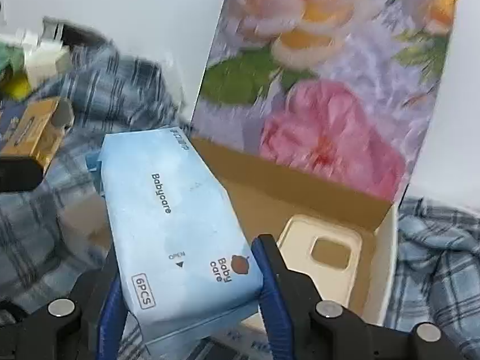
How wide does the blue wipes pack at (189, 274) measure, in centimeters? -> 3.9
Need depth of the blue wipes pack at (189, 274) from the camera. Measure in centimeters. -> 9.4
